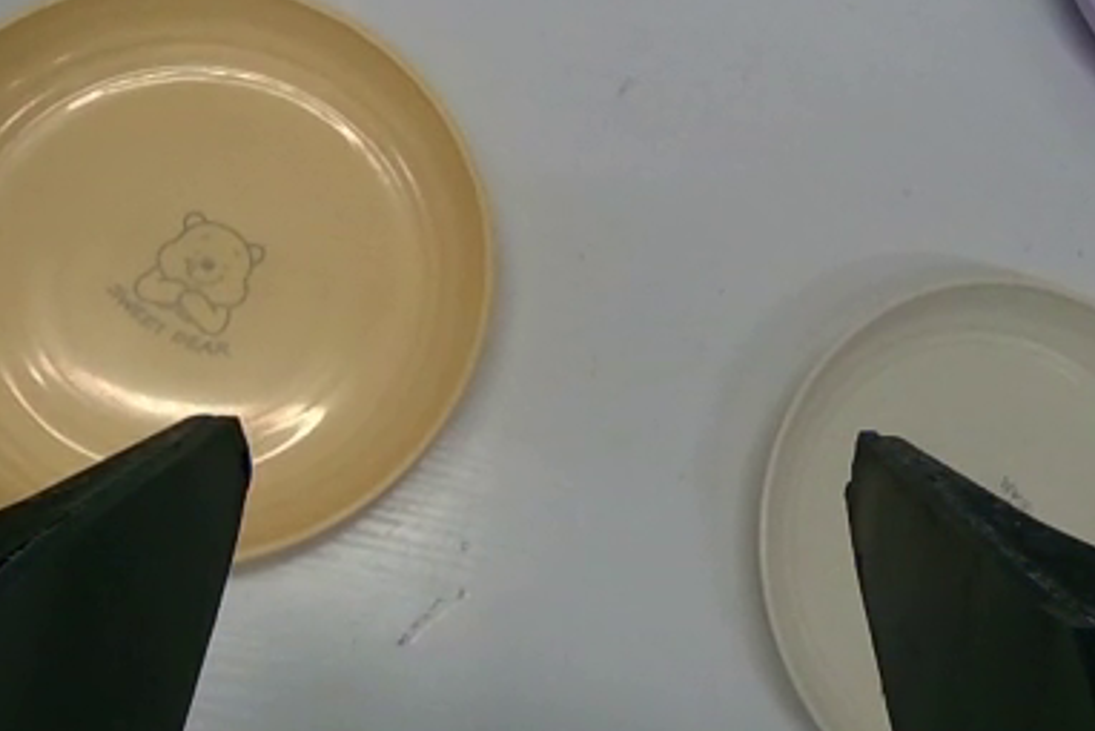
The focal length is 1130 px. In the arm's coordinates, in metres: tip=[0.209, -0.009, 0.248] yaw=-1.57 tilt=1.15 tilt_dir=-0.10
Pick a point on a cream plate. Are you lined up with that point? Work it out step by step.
Cream plate: pixel (1007, 379)
Where the gripper would land, going straight down: (417, 556)
Gap right in the image: about 0.222 m
Gap up in the image: about 0.071 m
Image right, in the arm's axes = (cos(yaw), sin(yaw)) = (cos(-1.57), sin(-1.57)) = (0.001, -1.000)
Image up, in the arm's axes = (-sin(yaw), cos(yaw)) = (1.000, 0.001)
Move = gap right * image right + gap up * image up = 0.222 * (0.001, -1.000) + 0.071 * (1.000, 0.001) = (0.071, -0.222) m
Target = tip + move = (0.209, -0.009) + (0.071, -0.222) = (0.280, -0.231) m
Length of the move = sqrt(0.071^2 + (-0.222)^2) = 0.233 m
Lined up (within 0.02 m)? 0.233 >= 0.02, so no
